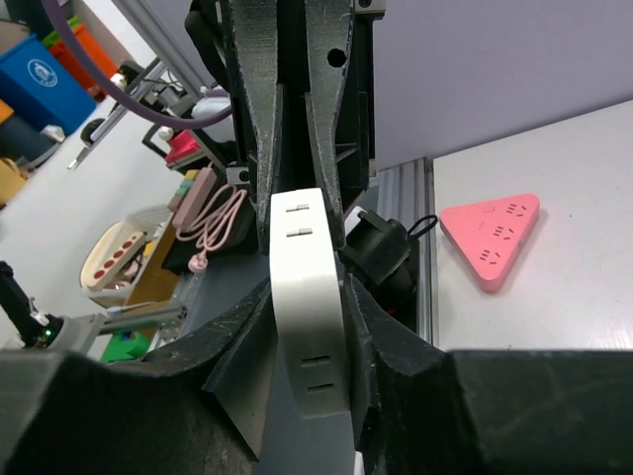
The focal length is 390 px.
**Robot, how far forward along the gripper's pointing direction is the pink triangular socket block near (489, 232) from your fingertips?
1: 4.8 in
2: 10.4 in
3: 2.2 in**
2

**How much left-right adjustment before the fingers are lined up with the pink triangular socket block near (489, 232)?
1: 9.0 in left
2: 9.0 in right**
2

